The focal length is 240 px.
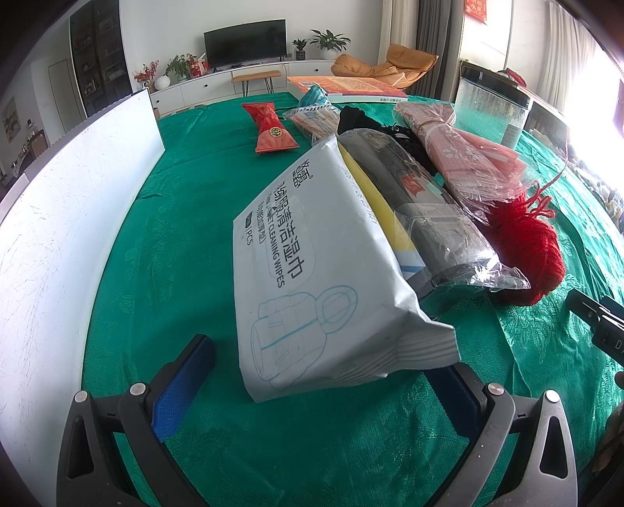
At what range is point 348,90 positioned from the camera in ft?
1.088

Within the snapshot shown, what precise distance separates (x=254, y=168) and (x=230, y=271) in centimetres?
11.6

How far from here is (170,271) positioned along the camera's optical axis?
137 mm

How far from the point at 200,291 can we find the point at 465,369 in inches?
5.47

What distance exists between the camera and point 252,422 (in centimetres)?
8.8

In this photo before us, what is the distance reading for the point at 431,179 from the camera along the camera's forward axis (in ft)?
0.325

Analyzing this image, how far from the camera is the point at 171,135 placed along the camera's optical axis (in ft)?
0.947

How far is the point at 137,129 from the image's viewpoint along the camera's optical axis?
0.178m

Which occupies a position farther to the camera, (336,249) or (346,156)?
(346,156)

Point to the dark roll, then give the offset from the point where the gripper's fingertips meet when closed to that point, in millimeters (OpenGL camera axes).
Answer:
[429, 210], offset (45, 57, 46)

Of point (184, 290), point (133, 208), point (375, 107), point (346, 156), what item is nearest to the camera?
point (346, 156)

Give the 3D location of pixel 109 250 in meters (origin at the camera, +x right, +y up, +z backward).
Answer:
(-0.172, 0.014, -0.146)

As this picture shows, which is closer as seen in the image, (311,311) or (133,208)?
(311,311)

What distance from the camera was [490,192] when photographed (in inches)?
3.59

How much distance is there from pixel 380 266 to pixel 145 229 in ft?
0.614

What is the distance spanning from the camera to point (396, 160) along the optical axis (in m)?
0.106

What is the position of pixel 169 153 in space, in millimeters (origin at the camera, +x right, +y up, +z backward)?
(-189, 148, -246)

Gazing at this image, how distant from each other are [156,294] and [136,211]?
110mm
